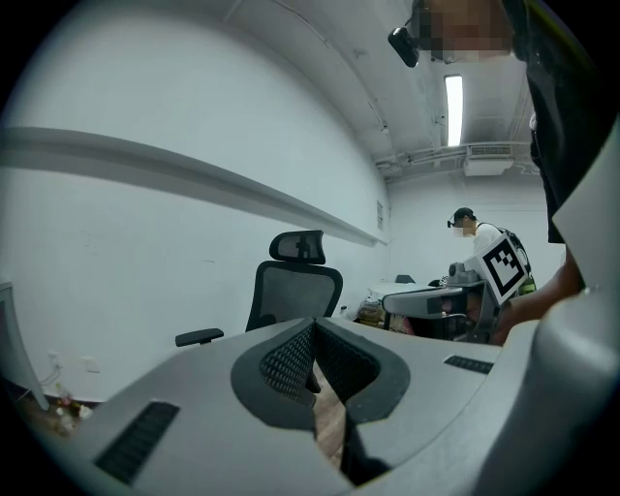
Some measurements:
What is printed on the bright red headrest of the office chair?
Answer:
The headrest is black, not red
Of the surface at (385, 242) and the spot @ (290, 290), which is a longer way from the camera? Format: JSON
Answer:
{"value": "surface at (385, 242)"}
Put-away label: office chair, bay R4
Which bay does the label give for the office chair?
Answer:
R4
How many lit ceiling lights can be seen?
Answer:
One
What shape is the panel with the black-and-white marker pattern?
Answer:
Square
